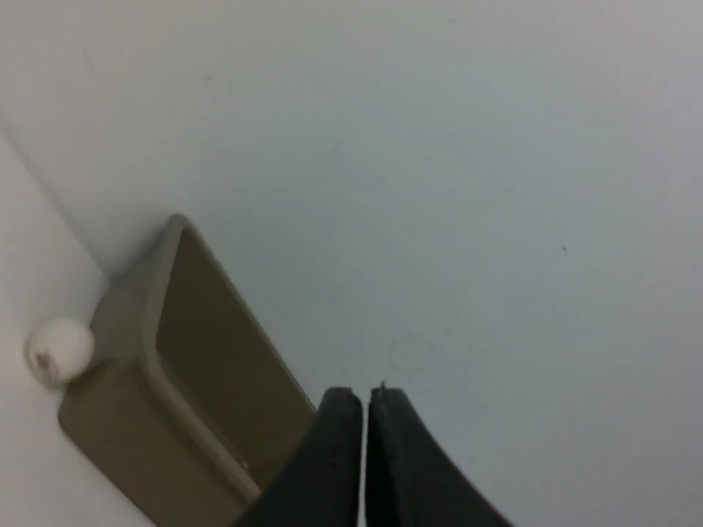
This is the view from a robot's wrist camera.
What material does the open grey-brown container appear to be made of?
smooth, rigid plastic
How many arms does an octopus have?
An octopus has eight arms.
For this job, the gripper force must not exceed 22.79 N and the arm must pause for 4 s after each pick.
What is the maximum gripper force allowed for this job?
The gripper force must not exceed 22.79 N.
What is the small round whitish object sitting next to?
a grey-brown bin
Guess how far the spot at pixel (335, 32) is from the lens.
0.517 m.
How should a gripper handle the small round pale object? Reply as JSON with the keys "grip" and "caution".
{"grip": "close gently around its widest part", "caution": "it may roll away if pushed"}
